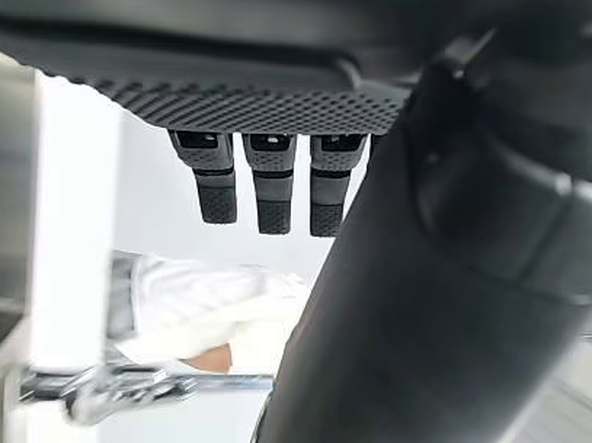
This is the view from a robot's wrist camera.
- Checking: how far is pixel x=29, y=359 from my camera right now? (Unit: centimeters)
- 42.4 cm.
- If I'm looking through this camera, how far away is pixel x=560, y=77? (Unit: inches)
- The depth is 1.8 in.
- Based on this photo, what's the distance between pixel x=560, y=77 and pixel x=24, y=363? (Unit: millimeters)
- Somewhere around 489 mm.
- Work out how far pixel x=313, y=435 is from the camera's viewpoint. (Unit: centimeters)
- Close to 6.3 cm.
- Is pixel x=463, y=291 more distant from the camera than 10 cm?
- no
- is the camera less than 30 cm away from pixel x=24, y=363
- no
